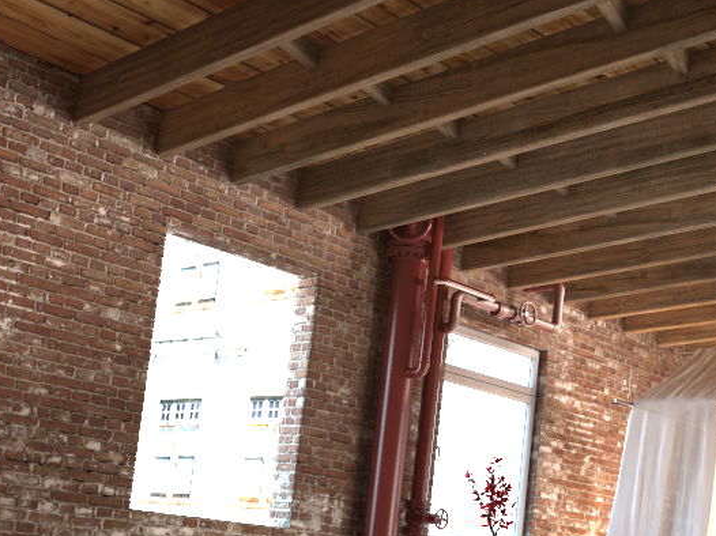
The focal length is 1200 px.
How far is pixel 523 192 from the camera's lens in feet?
25.8

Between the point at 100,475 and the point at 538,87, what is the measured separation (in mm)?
3404

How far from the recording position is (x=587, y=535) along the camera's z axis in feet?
34.7

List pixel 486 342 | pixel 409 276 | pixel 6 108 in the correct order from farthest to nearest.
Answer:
pixel 486 342 → pixel 409 276 → pixel 6 108

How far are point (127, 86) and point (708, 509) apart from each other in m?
4.76

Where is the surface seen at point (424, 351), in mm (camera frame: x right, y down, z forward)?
(476, 600, 8622)

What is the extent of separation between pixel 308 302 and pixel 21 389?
2339mm

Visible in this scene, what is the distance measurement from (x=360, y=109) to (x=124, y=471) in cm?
260

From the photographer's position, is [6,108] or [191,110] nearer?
[6,108]

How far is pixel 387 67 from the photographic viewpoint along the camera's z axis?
636cm

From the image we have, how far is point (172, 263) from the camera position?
29231 millimetres

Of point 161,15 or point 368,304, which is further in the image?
point 368,304

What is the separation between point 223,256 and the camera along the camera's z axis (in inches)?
1094

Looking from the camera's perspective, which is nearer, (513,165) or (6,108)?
(6,108)

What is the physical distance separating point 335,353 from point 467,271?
5.15 feet

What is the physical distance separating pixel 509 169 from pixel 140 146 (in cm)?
235

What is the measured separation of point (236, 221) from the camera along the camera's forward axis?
8143mm

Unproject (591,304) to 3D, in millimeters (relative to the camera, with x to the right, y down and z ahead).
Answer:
(2120, 323, 10852)

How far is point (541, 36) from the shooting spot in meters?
6.42

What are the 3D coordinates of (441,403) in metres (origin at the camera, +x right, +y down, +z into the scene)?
(0.67, 1.08, 9.52)

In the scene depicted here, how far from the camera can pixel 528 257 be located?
363 inches

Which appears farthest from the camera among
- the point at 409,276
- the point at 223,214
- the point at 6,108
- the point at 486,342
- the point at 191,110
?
the point at 486,342

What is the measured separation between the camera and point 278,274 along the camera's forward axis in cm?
2619
